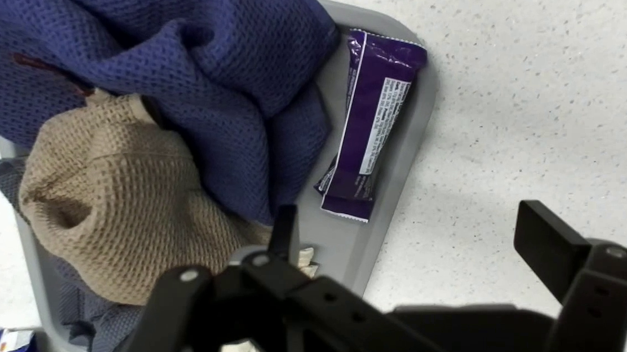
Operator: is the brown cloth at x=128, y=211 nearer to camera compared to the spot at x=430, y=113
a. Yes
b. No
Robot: a.
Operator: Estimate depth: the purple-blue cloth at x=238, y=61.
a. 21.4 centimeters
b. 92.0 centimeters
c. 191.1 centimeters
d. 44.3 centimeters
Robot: a.
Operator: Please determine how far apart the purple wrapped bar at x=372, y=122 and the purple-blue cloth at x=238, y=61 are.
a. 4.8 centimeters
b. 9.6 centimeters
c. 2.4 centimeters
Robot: b.
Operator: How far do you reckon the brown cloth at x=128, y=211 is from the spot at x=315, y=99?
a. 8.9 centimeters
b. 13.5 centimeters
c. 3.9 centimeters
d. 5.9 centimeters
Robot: b.
